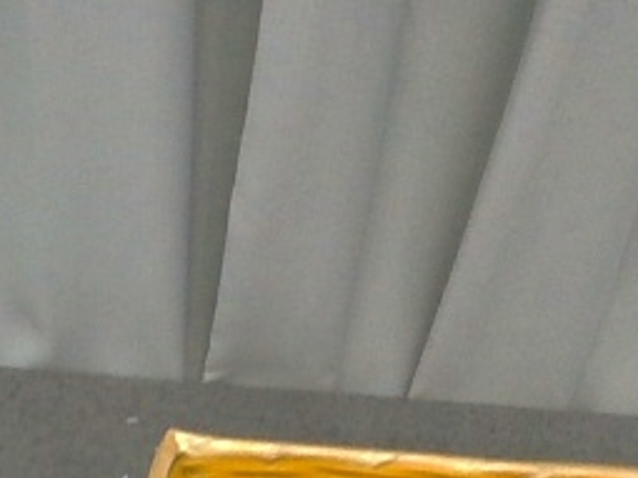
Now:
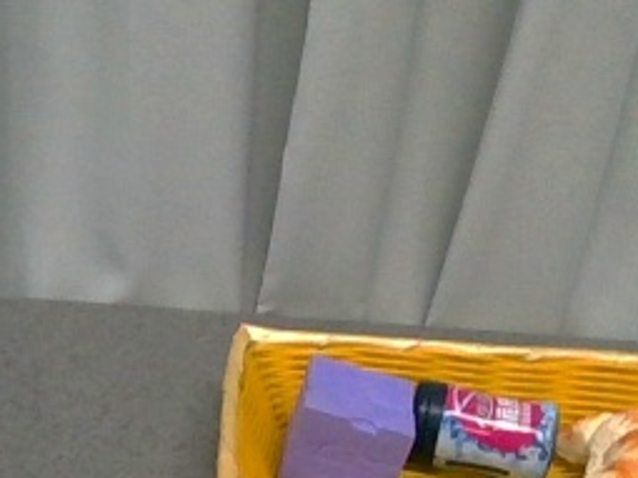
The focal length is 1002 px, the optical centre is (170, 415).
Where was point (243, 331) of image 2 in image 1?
[171, 439]
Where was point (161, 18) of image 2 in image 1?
[72, 27]
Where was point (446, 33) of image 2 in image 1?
[439, 49]
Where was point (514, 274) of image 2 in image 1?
[517, 339]
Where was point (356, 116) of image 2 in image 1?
[323, 153]
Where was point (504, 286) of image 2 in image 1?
[504, 353]
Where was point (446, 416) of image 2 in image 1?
out of view
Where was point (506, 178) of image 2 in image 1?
[511, 231]
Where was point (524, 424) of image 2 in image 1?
out of view
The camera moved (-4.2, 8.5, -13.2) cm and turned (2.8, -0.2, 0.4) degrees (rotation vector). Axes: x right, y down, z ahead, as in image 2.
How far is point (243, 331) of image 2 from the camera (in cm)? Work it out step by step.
In image 1: (171, 439)
Lens distortion: small
Corrected for the turn = (171, 439) rotated by (-2.8, 0.2, -0.4) degrees = (175, 488)
Disparity in y = 488 − 331 = 157 px
Pixels from centre = 488 − 415 = 73 px
Depth = (focal length × move down − pixels from centre × move ahead) / disparity = (1002 × 8.5 − 73 × (-13.2)) / 157 = (8517 − (-963.6)) / 157 = 9480.6 / 157 = 60.4 cm
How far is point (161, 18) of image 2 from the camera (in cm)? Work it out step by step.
In image 1: (72, 27)
Lens distortion: small
Corrected for the turn = (72, 27) rotated by (-2.8, 0.2, -0.4) degrees = (75, 83)
Disparity in x = 75 − 161 = -86 px
Pixels from centre = 75 − 170 = -95 px
Depth = (focal length × move right − pixels from centre × move ahead) / disparity = (1002 × (-4.2) − (-95) × (-13.2)) / (-86) = (-4208.4 − 1254) / (-86) = -5462.4 / (-86) = 63.5 cm
